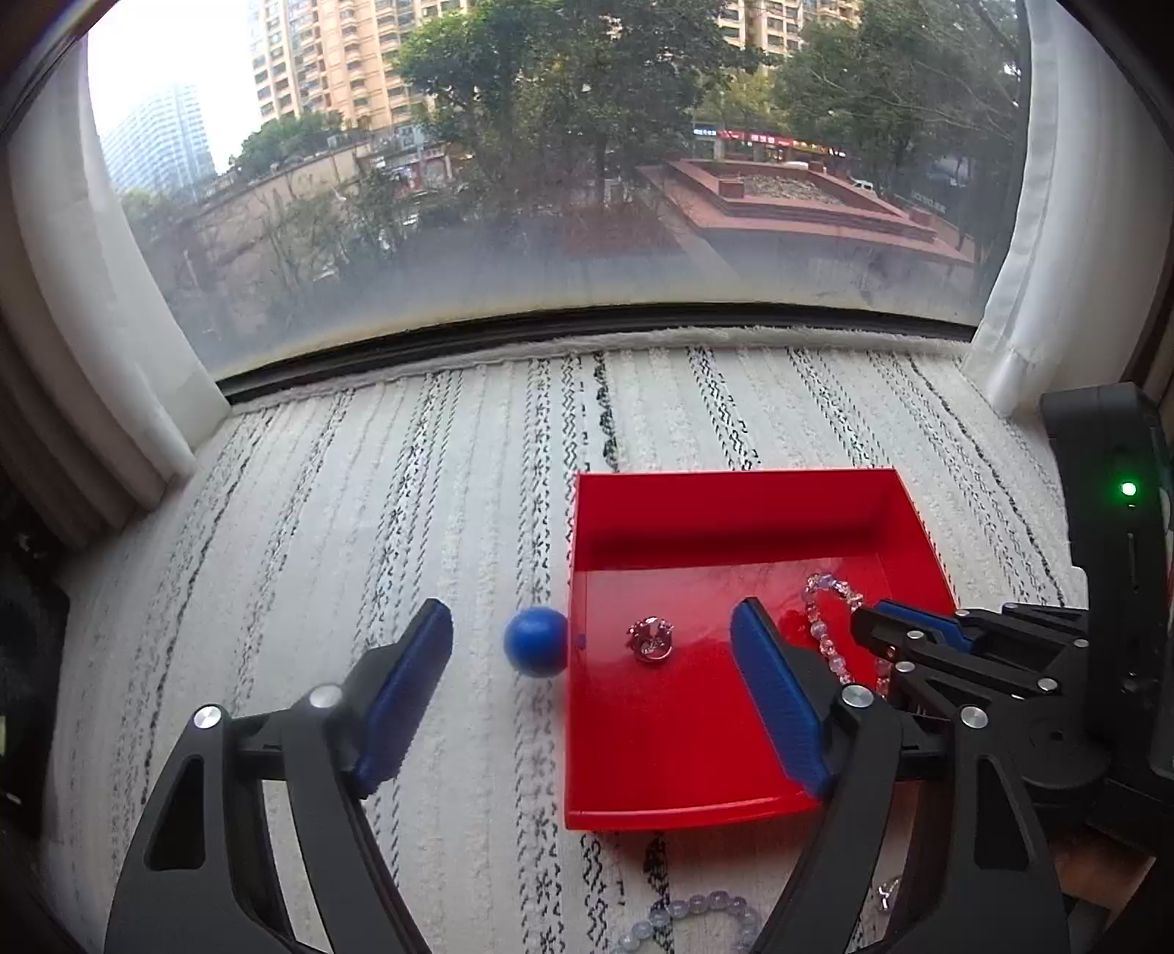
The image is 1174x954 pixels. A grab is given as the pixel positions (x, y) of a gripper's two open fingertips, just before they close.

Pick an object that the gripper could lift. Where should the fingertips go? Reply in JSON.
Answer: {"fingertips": [[601, 859], [661, 778]]}

